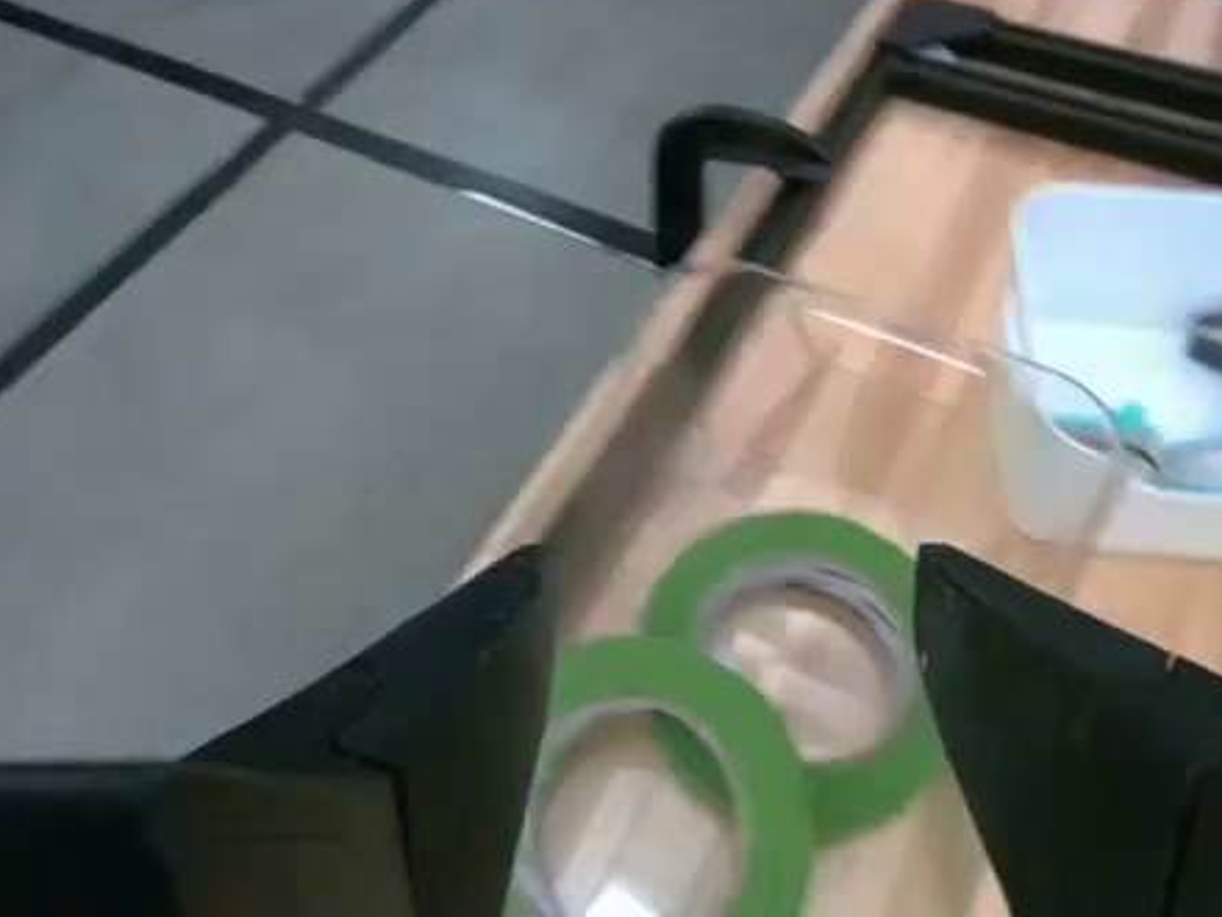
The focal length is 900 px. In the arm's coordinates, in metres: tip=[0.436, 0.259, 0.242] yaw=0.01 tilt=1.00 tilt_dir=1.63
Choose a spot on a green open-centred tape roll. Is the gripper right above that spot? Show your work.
Green open-centred tape roll: pixel (859, 787)
Where the gripper would land: (743, 892)
Offset right in the image ≈ 0.042 m
Offset up in the image ≈ 0.037 m
Image right, in the arm's axes = (cos(yaw), sin(yaw)) = (cos(0.01), sin(0.01)) = (1.000, 0.010)
Image up, in the arm's axes = (-sin(yaw), cos(yaw)) = (-0.010, 1.000)
Move = offset right * image right + offset up * image up = 0.042 * (1.000, 0.010) + 0.037 * (-0.010, 1.000) = (0.042, 0.037) m
Target = tip + move = (0.436, 0.259) + (0.042, 0.037) = (0.478, 0.296) m
Length of the move = sqrt(0.042^2 + 0.037^2) = 0.056 m
Lined up (within 0.02 m)? 0.056 >= 0.02, so no
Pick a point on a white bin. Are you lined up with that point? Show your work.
White bin: pixel (1137, 254)
Where the gripper would land: (743, 892)
Offset right in the image ≈ 0.189 m
Offset up in the image ≈ 0.251 m
Image right, in the arm's axes = (cos(yaw), sin(yaw)) = (cos(0.01), sin(0.01)) = (1.000, 0.010)
Image up, in the arm's axes = (-sin(yaw), cos(yaw)) = (-0.010, 1.000)
Move = offset right * image right + offset up * image up = 0.189 * (1.000, 0.010) + 0.251 * (-0.010, 1.000) = (0.186, 0.253) m
Target = tip + move = (0.436, 0.259) + (0.186, 0.253) = (0.622, 0.512) m
Length of the move = sqrt(0.186^2 + 0.253^2) = 0.314 m
Lined up (within 0.02 m)? 0.314 >= 0.02, so no
